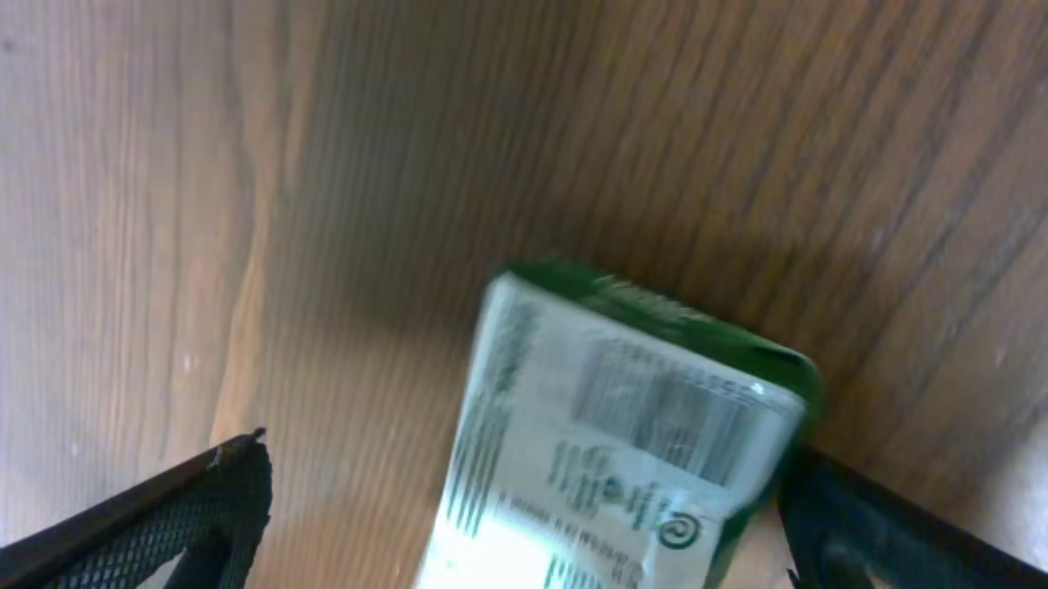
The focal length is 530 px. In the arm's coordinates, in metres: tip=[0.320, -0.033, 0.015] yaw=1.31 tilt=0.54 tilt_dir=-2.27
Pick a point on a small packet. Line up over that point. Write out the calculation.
Small packet: at (639, 408)
Spot straight below the gripper: (518, 487)
Gap right in the image: about 0.022 m
Gap up in the image: about 0.019 m
Image right, in the arm's axes = (cos(yaw), sin(yaw)) = (cos(1.31), sin(1.31)) = (0.258, 0.966)
Image up, in the arm's axes = (-sin(yaw), cos(yaw)) = (-0.966, 0.258)
Move = gap right * image right + gap up * image up = 0.022 * (0.258, 0.966) + 0.019 * (-0.966, 0.258) = (-0.013, 0.026) m
Goal = tip + move = (0.320, -0.033) + (-0.013, 0.026) = (0.307, -0.007) m
Length of the move = sqrt((-0.013)^2 + 0.026^2) = 0.029 m
Lined up already (within 0.02 m)? 0.029 >= 0.02, so no
